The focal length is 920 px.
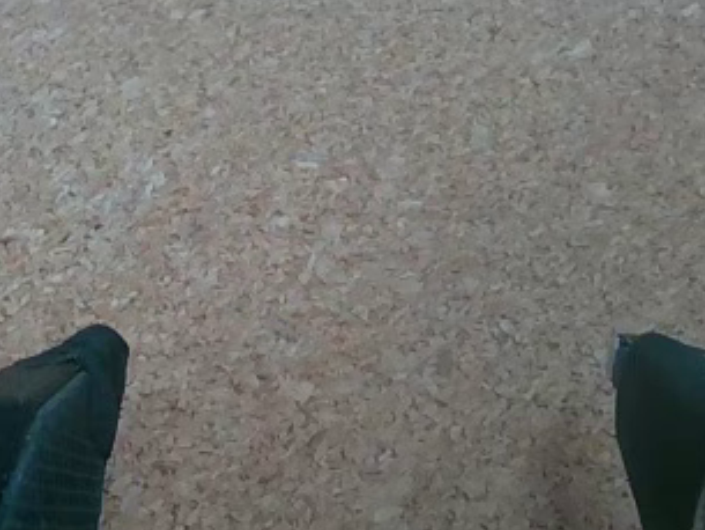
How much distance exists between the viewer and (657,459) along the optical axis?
91 mm

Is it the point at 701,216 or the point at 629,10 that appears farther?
the point at 629,10

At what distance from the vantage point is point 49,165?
159 millimetres

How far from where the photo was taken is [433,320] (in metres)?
0.139

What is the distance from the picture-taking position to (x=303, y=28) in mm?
178

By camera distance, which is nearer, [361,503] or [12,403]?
[12,403]

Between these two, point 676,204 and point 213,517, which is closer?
point 213,517

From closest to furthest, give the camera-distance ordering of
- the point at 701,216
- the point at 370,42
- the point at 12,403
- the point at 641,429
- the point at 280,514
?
the point at 12,403, the point at 641,429, the point at 280,514, the point at 701,216, the point at 370,42

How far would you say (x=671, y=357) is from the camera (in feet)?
0.298

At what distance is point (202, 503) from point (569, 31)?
0.111 meters

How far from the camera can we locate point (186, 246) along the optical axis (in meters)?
0.148

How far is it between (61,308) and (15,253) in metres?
0.015

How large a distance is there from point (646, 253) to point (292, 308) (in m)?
0.056

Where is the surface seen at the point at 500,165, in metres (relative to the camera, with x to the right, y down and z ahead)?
(0.025, -0.017, 0.156)

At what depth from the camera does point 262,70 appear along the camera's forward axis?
0.561 ft

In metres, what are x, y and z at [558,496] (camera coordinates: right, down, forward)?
(0.027, 0.031, 0.123)

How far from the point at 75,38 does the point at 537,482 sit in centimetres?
12.3

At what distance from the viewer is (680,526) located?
0.085 m

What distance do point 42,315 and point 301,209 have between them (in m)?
0.045

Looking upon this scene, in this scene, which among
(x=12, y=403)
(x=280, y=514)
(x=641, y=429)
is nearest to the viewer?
(x=12, y=403)

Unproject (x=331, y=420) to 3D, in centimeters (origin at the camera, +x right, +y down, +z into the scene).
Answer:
(-0.3, 2.2, 13.0)

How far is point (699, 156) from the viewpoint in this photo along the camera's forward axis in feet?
0.514

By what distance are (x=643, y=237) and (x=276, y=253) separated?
0.058m
